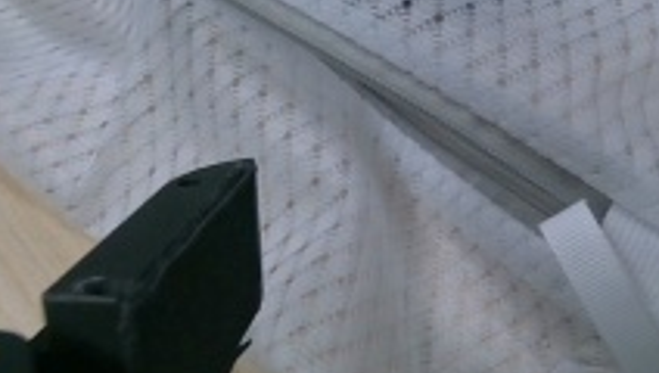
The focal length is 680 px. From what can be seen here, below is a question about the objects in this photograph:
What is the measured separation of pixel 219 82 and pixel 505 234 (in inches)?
2.85

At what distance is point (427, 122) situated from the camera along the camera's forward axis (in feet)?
0.48

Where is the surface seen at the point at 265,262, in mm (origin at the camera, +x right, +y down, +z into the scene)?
(-13, 16, 150)

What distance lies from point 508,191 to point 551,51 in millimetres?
31

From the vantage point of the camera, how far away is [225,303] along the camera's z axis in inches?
3.36

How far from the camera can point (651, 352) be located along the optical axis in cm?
12.2

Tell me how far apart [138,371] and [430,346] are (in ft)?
0.26

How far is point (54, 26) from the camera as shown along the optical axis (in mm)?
195

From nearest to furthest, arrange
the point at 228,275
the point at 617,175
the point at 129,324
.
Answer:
the point at 129,324 < the point at 228,275 < the point at 617,175

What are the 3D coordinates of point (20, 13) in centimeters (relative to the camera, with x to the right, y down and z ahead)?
(-8.5, -4.9, 20.2)

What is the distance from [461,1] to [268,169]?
0.05m

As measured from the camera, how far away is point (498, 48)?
13.4 centimetres

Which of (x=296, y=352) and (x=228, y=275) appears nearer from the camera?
(x=228, y=275)

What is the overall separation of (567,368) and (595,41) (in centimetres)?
6.6

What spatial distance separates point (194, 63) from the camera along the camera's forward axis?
0.530 feet

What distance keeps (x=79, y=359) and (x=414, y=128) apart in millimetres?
97

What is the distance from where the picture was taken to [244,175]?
90 millimetres

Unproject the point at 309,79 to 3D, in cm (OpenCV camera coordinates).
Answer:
(-0.4, -2.4, 15.3)

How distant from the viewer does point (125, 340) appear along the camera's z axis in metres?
0.07

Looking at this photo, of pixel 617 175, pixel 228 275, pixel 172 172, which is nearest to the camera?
pixel 228 275

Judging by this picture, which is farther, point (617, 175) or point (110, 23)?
point (110, 23)

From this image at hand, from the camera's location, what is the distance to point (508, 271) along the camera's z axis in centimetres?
13.9

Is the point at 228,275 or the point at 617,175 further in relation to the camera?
the point at 617,175
